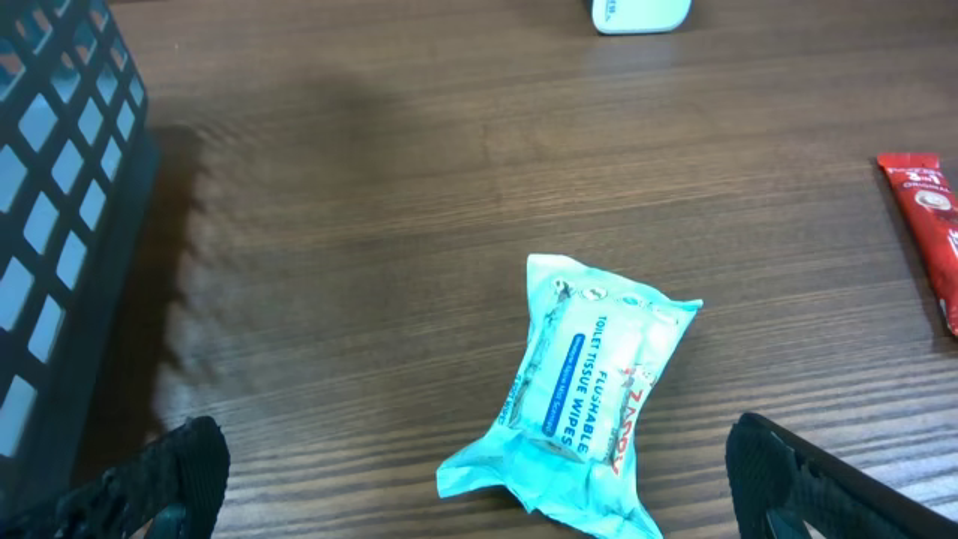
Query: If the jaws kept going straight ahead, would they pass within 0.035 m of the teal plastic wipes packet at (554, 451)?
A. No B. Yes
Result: A. No
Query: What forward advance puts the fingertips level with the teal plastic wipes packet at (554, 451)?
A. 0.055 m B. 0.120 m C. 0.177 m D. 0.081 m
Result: A. 0.055 m
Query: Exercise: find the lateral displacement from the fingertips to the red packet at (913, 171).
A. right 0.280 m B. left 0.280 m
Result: A. right 0.280 m
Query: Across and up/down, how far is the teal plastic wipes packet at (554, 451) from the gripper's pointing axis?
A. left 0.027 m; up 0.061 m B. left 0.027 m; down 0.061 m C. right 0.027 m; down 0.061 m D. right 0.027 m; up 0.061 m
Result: C. right 0.027 m; down 0.061 m
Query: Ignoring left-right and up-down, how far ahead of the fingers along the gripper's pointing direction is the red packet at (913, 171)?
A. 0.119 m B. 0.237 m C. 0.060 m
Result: B. 0.237 m
